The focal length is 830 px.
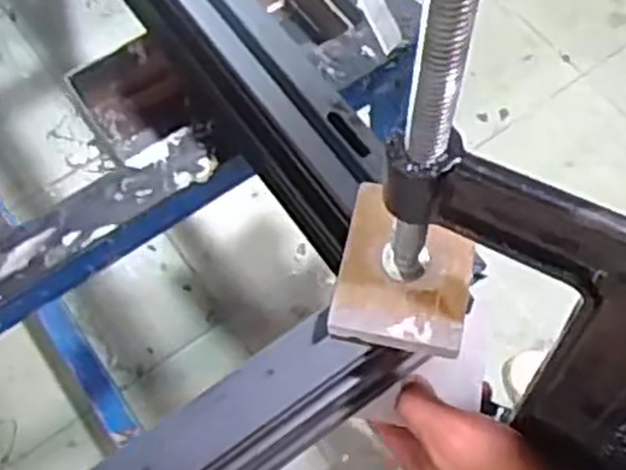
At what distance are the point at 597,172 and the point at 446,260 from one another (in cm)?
117.2

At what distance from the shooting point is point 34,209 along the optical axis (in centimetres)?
147.5

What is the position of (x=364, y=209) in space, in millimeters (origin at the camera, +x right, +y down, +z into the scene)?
(25, -13, 408)

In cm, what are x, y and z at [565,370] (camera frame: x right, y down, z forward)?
(11.9, 6.4, 39.0)

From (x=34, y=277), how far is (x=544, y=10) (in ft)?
4.25

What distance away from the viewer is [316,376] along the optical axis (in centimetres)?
39.1

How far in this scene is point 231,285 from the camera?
140.0 centimetres

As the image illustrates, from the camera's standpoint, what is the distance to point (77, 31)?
5.348ft

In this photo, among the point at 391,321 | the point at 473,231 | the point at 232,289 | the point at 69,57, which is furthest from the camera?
the point at 69,57

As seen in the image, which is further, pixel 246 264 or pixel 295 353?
pixel 246 264

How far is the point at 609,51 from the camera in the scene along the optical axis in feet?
5.11

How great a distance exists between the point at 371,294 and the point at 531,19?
4.300 ft

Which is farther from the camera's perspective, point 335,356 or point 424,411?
point 424,411

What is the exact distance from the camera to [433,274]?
387mm

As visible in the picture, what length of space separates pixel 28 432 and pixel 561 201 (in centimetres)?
122.2

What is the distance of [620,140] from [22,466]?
113.3 centimetres

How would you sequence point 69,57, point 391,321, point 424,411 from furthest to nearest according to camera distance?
point 69,57 > point 424,411 > point 391,321

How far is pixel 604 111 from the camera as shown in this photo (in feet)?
4.92

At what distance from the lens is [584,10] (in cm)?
158.6

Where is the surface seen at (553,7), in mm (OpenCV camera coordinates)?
(461, -436, 1589)

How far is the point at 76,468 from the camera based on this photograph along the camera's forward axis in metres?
1.28

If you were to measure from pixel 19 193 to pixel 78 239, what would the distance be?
3.274ft

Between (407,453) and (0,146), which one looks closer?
(407,453)
